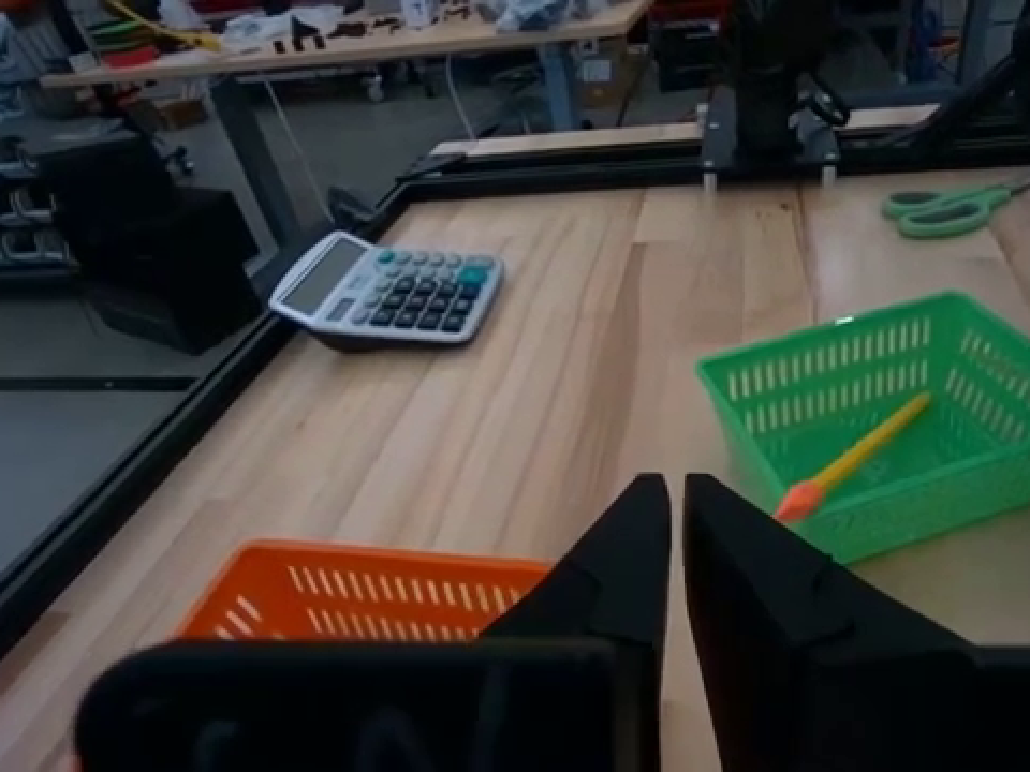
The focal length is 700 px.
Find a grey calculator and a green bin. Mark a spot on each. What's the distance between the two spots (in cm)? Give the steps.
Grey calculator: pixel (374, 297), depth ≈ 51.6 cm
Green bin: pixel (810, 387), depth ≈ 36.4 cm
Gap across the image ≈ 29.0 cm
Depth gap = 51.6 - 36.4 = 15.2 cm
Distance = sqrt(gap across the image^2 + depth gap^2) = sqrt(29.0^2 + 15.2^2) = 32.7 cm
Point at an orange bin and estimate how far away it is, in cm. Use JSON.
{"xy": [299, 590], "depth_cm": 29.0}
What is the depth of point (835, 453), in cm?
36.2
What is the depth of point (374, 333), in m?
0.48
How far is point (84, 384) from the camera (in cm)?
218.2
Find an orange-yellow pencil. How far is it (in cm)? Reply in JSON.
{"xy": [803, 496], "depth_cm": 28.7}
